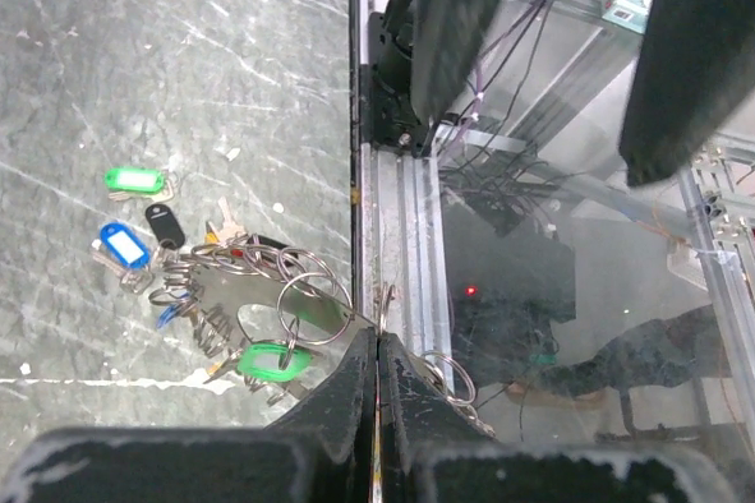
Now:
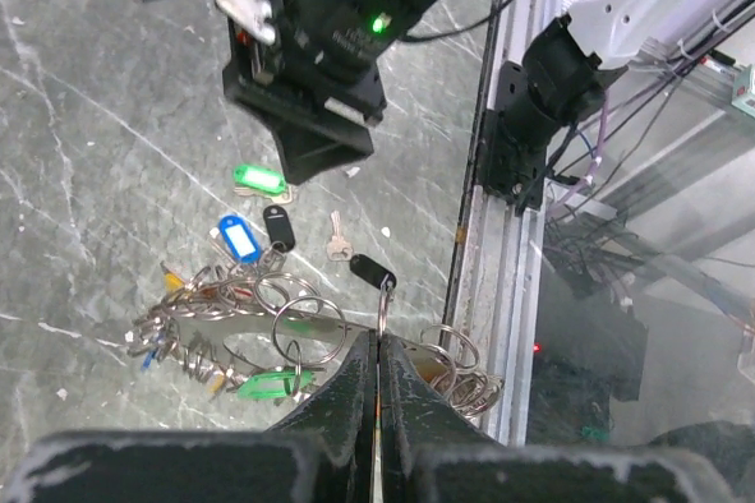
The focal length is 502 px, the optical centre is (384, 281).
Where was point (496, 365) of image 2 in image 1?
[412, 315]
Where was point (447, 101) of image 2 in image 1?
[319, 64]
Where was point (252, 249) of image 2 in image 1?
[140, 253]
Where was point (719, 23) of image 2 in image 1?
out of view
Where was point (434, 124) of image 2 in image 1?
[310, 90]
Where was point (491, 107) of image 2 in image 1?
[365, 62]
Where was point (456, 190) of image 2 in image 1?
[344, 152]
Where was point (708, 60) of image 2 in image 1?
out of view
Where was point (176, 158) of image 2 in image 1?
[38, 176]
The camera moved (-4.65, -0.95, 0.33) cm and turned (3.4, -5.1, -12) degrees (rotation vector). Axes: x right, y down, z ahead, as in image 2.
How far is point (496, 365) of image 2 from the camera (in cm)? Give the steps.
In image 1: (412, 315)
Lens distortion: small
Corrected for the turn = (412, 315) rotated by (-3.4, 5.1, 12) degrees = (446, 355)
Disparity in x = 446 − 496 = -50 px
Pixels from centre = 446 − 384 = 62 px
Depth = (focal length × move right − pixels from centre × move ahead) ÷ disparity = (502 × (-4.65) − 62 × 0.33) ÷ (-50) = (-2334.3 − 20.46) ÷ (-50) = -2354.76 ÷ (-50) = 47.1 cm
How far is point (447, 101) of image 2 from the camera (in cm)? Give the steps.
In image 1: (319, 64)
Lens distortion: small
Corrected for the turn = (319, 64) rotated by (-3.4, 5.1, 12) degrees = (407, 95)
Disparity in x = 407 − 447 = -40 px
Pixels from centre = 407 − 384 = 23 px
Depth = (focal length × move right − pixels from centre × move ahead) ÷ disparity = (502 × (-4.65) − 23 × 0.33) ÷ (-40) = (-2334.3 − 7.59) ÷ (-40) = -2341.89 ÷ (-40) = 58.5 cm
